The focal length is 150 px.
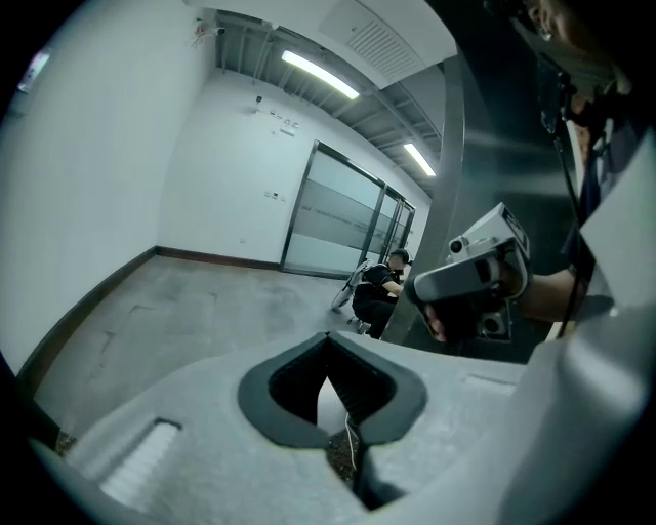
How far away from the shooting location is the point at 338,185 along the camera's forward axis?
3019mm

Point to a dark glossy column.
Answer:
[482, 153]

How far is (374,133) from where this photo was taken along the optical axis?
2728 mm

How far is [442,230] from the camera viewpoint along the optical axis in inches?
20.61

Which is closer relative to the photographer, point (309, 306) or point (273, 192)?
point (309, 306)

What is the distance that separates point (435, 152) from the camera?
7.814ft

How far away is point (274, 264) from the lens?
272.2 centimetres

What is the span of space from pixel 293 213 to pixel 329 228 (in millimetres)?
832

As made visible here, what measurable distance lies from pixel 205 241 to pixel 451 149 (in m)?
2.950

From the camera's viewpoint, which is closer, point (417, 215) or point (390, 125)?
point (390, 125)

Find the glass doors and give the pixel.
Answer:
[338, 220]

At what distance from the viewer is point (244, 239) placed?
7.781ft

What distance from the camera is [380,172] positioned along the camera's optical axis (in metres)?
3.370

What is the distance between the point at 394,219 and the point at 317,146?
8.849 feet

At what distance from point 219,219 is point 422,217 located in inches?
219.50

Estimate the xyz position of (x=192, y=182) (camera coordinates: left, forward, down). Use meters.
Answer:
(2.041, 1.737, -1.138)

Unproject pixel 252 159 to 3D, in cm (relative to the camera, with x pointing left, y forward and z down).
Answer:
(121.4, 210.1, -158.3)

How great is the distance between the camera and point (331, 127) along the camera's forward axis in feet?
8.349

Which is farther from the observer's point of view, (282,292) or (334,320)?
(282,292)
